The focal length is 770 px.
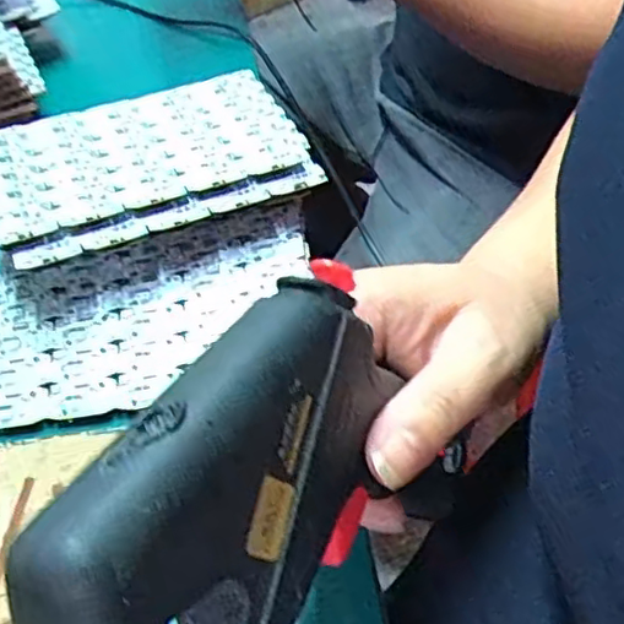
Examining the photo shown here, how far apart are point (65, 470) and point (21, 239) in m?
0.11

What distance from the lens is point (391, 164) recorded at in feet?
2.54

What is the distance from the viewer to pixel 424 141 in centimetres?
72.0

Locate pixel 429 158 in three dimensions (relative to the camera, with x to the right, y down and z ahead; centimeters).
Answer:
(10.9, -14.2, 72.0)

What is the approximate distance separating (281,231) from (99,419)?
5.05 inches

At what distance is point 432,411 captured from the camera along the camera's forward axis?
212 mm

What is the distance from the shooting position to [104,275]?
0.38 meters

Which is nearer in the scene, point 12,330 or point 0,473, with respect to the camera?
point 0,473

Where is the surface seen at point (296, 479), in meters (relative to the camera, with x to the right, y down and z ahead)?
(-0.004, 0.039, 0.177)

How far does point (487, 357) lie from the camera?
22.6 cm

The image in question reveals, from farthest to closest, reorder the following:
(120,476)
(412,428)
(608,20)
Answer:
(608,20)
(412,428)
(120,476)

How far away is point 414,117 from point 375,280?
0.52m

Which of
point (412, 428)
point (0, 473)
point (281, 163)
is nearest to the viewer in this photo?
point (412, 428)

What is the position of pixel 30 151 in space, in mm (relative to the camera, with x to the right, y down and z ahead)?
(-145, -82, 406)

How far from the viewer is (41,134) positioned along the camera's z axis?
422 mm

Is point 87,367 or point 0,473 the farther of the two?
point 87,367

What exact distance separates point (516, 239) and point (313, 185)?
12.0cm

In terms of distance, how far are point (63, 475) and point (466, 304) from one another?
17.4 cm

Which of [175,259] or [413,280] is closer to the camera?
[413,280]

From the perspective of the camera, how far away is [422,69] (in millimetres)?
716

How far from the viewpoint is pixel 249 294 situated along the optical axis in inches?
14.49

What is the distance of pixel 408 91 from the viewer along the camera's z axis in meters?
0.73

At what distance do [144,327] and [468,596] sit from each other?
18.7cm
